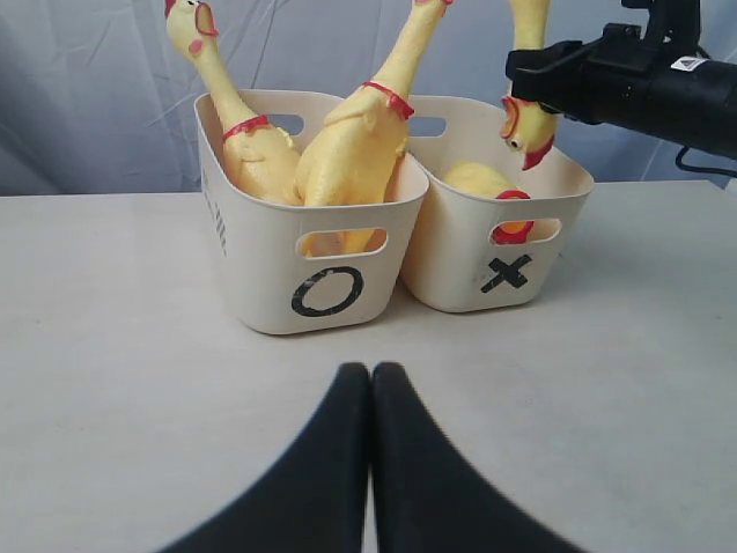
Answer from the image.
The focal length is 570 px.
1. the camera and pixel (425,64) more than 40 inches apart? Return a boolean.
false
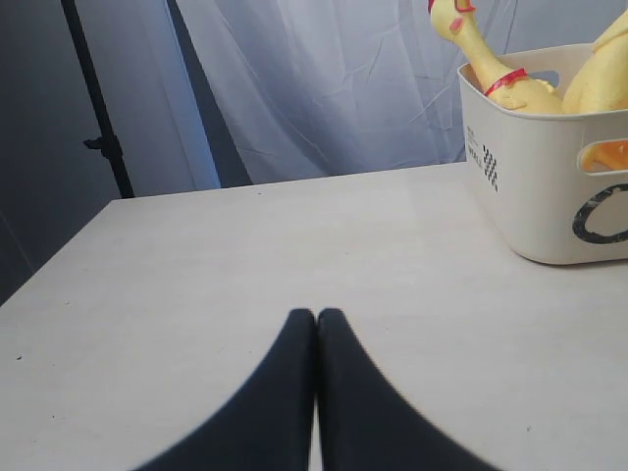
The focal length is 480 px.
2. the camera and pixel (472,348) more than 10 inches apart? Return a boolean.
true
